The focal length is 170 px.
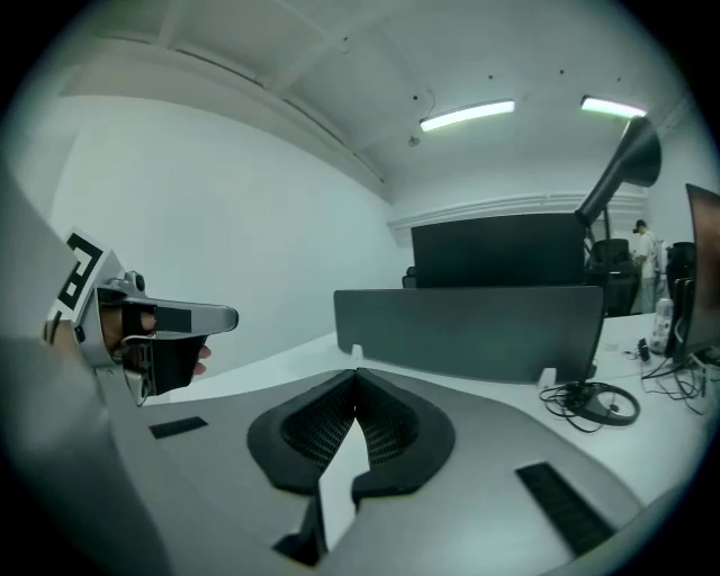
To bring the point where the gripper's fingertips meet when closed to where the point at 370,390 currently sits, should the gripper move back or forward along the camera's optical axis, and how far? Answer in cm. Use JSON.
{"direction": "back", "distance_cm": 1.8}

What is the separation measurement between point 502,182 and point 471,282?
3.182 m

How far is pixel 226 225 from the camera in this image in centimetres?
103.2

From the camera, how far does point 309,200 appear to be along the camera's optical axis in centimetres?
171.1

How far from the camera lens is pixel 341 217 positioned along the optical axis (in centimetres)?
213.8

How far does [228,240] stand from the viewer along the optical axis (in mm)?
1050

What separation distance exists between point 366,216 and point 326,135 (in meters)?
1.452

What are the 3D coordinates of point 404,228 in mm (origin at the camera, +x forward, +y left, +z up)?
(3483, -999, 1200)

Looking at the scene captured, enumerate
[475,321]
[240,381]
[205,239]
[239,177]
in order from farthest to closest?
[239,177] > [205,239] > [240,381] > [475,321]

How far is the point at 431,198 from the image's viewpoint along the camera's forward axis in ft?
9.795

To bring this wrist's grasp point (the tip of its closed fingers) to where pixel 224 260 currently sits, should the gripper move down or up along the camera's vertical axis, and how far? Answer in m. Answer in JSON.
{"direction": "up", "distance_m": 0.226}

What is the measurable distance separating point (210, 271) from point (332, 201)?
1.596m

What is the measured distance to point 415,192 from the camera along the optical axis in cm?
317.2

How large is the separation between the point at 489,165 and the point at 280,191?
3411 mm

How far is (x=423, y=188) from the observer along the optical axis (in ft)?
10.015

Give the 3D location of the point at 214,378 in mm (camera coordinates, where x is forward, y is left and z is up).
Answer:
(434, 492, -322)

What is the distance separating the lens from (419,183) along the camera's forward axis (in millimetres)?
3099

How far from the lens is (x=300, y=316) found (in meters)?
1.528

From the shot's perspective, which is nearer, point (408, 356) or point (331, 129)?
point (408, 356)

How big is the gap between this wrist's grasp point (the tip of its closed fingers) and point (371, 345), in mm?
481

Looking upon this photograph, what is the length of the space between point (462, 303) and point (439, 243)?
248 millimetres

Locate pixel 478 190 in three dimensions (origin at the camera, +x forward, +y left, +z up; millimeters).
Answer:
(2415, -2143, 1671)

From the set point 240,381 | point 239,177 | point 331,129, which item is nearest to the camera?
point 240,381

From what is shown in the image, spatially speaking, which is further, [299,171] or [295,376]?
[299,171]

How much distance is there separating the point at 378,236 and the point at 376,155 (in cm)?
183.2

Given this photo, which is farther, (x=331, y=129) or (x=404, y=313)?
(x=331, y=129)

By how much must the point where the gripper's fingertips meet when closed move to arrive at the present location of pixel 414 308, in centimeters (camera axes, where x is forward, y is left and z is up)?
(35.4, -16.6, -1.5)
